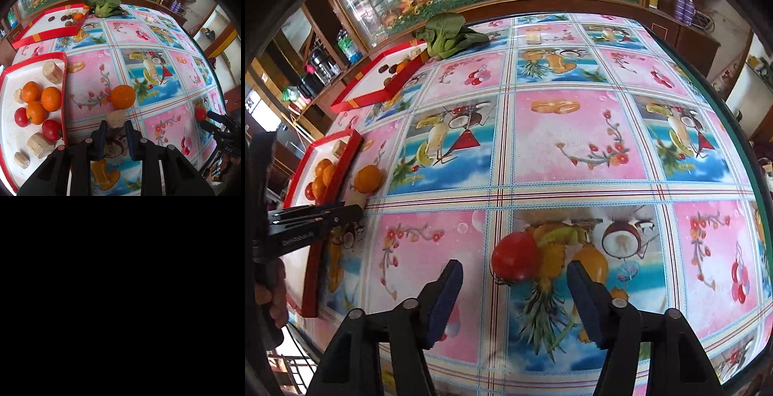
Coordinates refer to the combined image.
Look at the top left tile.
Q: the beige cut cane chunk near column 116, row 119 how wide
A: 2.6cm
Q: Report the depth value at the beige cut cane chunk near column 116, row 119.
A: 11.7cm
